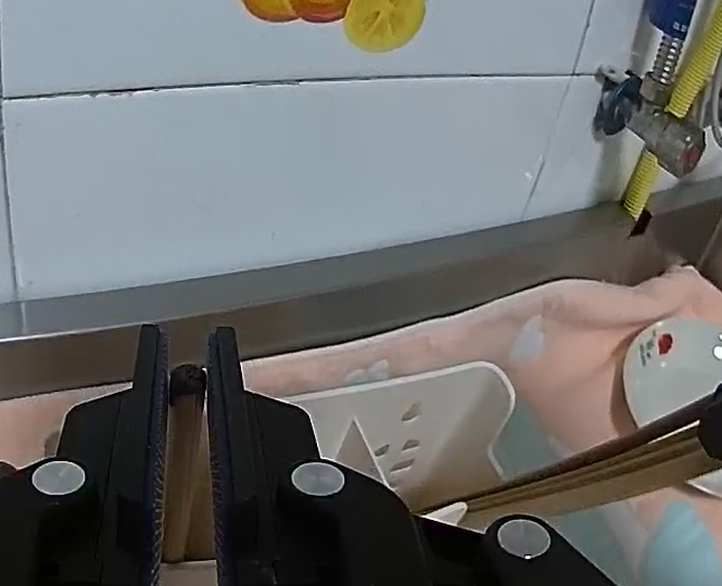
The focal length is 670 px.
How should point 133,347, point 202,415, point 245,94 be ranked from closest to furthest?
point 202,415 < point 245,94 < point 133,347

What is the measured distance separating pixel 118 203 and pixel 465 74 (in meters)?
0.193

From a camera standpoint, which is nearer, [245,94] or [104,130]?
[104,130]

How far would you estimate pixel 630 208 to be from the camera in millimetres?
508

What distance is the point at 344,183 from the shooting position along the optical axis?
353mm

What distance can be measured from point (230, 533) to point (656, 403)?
50.0cm

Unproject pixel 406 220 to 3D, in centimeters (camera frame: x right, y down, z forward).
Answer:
(2.7, -4.2, 39.7)

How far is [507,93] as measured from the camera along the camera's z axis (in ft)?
1.221

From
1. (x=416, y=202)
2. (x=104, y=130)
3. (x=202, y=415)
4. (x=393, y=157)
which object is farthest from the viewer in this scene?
(x=416, y=202)

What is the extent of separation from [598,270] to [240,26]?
0.361m

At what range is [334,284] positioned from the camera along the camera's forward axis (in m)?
0.368

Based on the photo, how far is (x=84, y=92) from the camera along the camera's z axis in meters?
0.246

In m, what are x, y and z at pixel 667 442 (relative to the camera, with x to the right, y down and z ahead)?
(0.110, 0.055, 0.216)

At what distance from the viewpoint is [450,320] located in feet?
1.415

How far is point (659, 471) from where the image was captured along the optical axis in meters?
0.216

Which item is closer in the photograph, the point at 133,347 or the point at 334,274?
the point at 133,347

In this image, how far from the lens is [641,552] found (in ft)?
1.329

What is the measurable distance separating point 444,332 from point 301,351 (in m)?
0.101

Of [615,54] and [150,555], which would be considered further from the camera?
[615,54]

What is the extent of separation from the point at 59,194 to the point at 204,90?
8.0 centimetres

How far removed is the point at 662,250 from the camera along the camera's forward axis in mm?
564

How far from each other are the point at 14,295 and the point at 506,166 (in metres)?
0.297

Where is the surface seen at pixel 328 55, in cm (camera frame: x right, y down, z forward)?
(-1.3, -10.8, 29.4)
